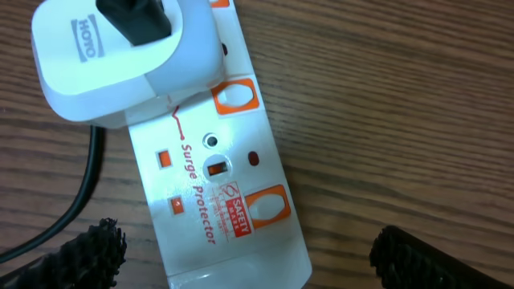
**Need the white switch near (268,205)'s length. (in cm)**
About 1.6 cm.

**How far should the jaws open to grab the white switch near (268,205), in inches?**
It measures about 0.4 in.

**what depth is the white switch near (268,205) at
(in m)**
Somewhere near 0.121 m.

